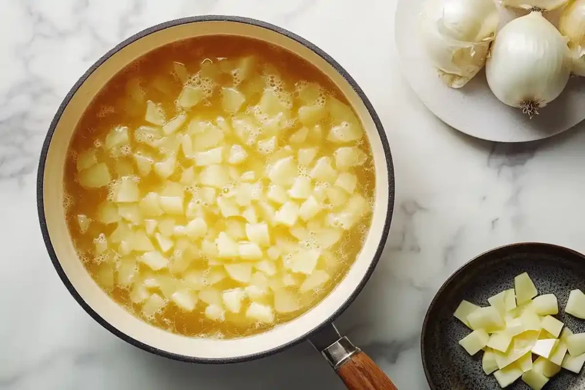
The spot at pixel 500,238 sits 75.3 centimetres from the camera.
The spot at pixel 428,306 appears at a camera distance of 75.1 centimetres.
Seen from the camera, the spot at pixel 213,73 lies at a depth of 72.0 centimetres.
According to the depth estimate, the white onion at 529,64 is 69.4 centimetres from the camera.
